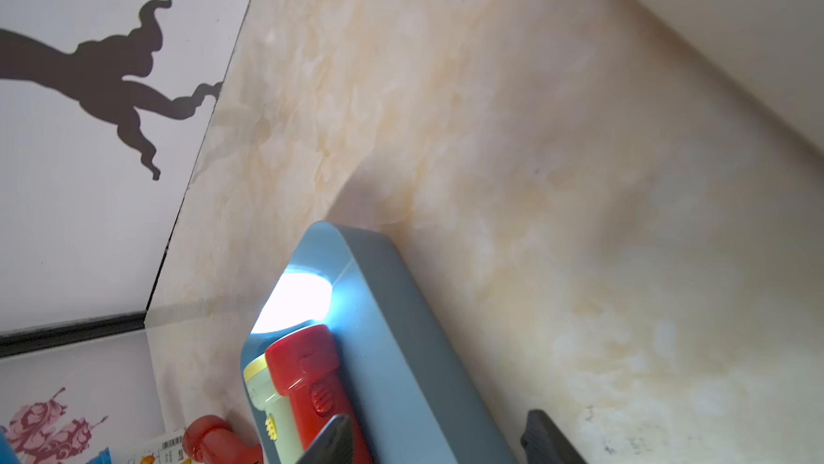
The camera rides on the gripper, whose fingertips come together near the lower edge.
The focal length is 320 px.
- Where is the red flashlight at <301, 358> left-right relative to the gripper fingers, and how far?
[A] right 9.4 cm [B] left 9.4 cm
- B
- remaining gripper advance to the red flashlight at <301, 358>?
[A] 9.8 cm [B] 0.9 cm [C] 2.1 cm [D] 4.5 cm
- A
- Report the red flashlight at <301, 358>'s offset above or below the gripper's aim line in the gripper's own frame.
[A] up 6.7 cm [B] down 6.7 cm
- B
